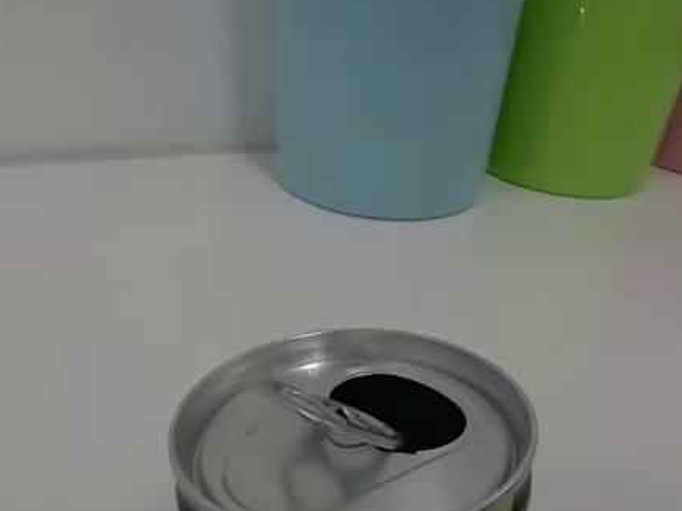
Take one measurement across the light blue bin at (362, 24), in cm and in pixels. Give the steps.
Real span ≈ 14.2 cm
Endpoints: (279, 23), (515, 28)
Apparent span = √((515 - 279)² + (28 - 23)²) = 236 px
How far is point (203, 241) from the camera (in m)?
0.359
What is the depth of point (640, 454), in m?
0.232
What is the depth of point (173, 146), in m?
0.466
